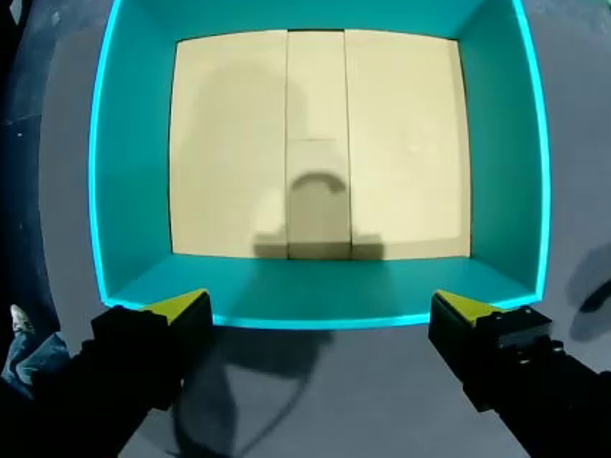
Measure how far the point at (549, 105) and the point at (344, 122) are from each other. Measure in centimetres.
approx. 29.7 centimetres
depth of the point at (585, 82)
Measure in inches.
approx. 10.9 inches
